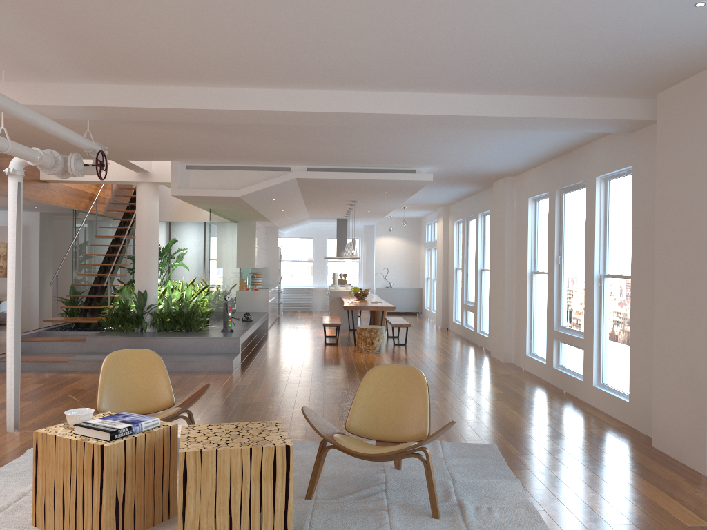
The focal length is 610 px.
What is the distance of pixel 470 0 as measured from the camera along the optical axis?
318 cm

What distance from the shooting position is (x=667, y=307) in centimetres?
468

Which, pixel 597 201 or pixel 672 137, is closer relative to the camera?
pixel 672 137

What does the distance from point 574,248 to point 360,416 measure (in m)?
4.01

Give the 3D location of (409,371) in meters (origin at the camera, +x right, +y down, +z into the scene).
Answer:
(0.38, 0.72, 4.11)

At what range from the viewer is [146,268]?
29.7ft

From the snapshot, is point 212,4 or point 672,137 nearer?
point 212,4

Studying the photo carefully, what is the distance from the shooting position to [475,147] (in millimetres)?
6690

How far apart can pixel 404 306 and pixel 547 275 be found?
31.0 ft

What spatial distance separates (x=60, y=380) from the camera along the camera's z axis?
718 cm

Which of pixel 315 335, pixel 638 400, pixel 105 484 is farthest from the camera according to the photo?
pixel 315 335

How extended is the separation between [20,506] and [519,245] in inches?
270

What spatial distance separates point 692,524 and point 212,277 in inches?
315

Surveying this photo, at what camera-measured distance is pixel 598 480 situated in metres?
4.07

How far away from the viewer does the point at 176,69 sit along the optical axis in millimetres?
4387

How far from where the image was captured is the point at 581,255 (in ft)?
22.1

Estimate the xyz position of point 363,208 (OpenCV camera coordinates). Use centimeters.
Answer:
(20, -114, 1242)

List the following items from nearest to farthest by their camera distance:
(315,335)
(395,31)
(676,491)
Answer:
1. (395,31)
2. (676,491)
3. (315,335)

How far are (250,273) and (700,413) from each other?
1089 cm

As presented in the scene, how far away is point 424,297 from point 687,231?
12.3 meters

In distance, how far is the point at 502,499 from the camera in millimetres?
3714

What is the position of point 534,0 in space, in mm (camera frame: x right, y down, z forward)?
(933, -1369, 3165)
